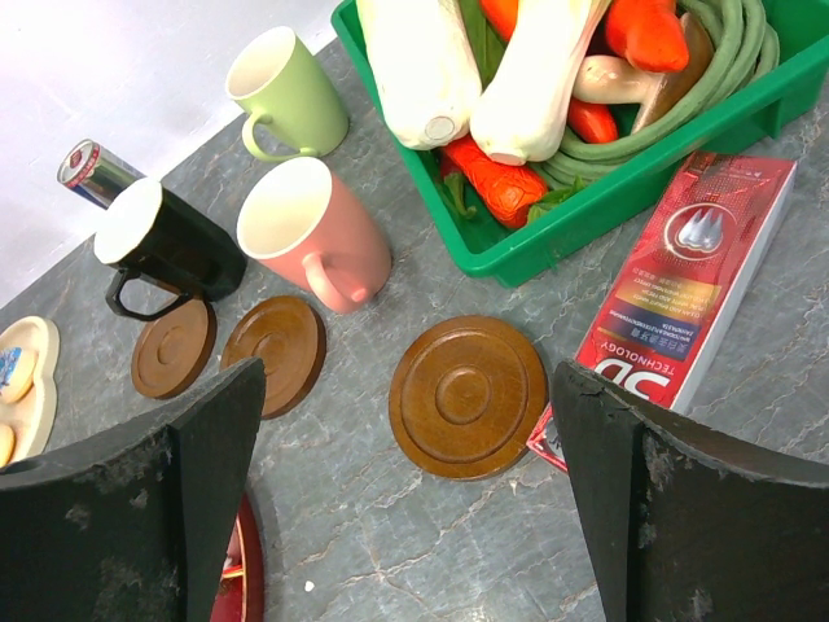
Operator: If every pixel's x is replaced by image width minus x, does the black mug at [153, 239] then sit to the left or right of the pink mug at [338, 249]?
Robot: right
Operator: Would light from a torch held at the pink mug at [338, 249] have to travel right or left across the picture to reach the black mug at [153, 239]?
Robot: left
